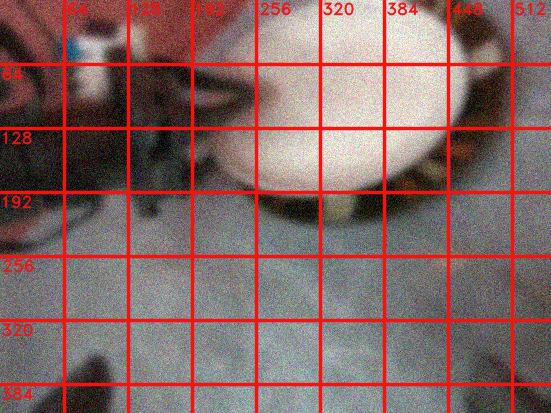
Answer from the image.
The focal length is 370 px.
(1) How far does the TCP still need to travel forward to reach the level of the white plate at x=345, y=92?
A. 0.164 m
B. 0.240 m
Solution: B
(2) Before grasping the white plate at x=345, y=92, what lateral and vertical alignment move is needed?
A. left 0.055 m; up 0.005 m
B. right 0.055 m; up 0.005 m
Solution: B
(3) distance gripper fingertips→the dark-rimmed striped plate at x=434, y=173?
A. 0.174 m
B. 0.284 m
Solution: A
